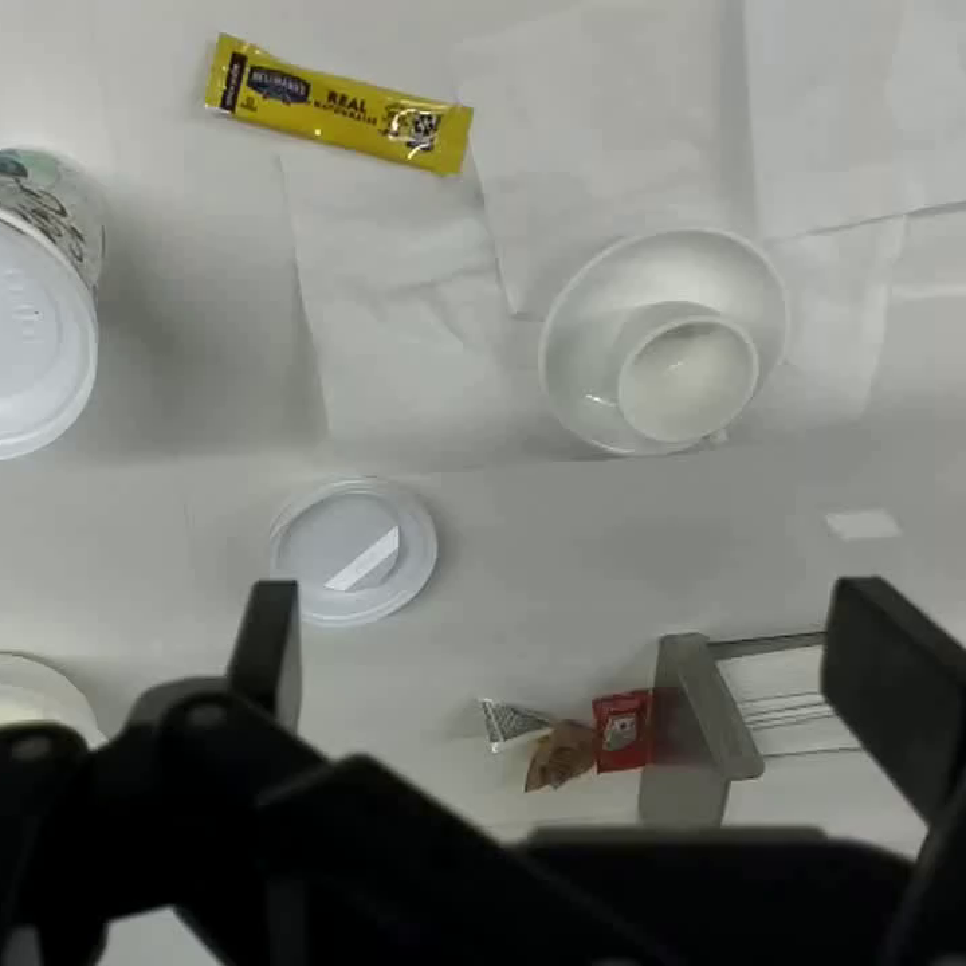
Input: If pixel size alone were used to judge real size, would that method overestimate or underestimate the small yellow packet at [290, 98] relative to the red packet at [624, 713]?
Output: Overestimate.
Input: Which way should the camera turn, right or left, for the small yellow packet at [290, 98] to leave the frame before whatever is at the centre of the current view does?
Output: Right.
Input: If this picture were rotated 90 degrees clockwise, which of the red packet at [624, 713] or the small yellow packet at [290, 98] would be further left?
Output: The red packet.
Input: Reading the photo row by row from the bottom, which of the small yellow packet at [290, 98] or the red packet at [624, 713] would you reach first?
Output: The red packet.
